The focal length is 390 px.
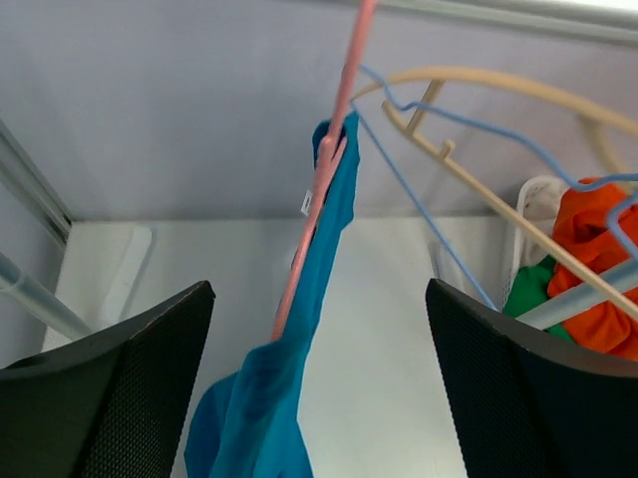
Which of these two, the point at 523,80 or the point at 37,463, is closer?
the point at 37,463

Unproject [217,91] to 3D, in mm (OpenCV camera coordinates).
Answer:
(-117, -169, 434)

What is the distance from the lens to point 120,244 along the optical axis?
0.598 meters

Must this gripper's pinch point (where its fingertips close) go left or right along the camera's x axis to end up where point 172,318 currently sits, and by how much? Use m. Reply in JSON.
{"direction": "left", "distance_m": 0.041}

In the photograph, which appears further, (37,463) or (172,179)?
(172,179)

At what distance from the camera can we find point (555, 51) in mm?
444

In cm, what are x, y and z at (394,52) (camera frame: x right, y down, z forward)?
(7.8, -20.5, 41.8)

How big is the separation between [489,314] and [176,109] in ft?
1.439

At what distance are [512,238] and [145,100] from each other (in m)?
0.566

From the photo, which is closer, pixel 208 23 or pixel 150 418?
pixel 150 418

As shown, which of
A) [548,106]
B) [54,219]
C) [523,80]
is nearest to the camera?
[523,80]

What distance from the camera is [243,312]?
1.891ft

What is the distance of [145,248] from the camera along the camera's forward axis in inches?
23.05

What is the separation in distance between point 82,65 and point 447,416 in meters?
0.614

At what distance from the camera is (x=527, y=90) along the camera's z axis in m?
0.491

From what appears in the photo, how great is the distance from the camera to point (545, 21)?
16.10 inches

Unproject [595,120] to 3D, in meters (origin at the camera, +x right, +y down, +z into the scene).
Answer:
(0.399, -0.177, 0.563)

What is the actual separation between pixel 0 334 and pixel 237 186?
351 millimetres

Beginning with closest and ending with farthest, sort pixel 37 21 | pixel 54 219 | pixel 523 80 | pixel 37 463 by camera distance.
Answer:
pixel 37 463 < pixel 37 21 < pixel 523 80 < pixel 54 219

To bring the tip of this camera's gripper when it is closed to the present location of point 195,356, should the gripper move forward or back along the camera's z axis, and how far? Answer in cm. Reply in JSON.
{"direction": "back", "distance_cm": 1.9}

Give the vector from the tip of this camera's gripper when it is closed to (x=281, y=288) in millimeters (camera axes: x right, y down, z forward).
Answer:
(-61, 54, 454)

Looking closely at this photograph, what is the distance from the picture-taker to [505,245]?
67.7 cm

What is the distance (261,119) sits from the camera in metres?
0.477

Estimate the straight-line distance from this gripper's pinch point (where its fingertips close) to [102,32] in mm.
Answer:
363

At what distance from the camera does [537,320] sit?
411mm

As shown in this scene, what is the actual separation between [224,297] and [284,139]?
248 millimetres

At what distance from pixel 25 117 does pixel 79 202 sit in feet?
0.541
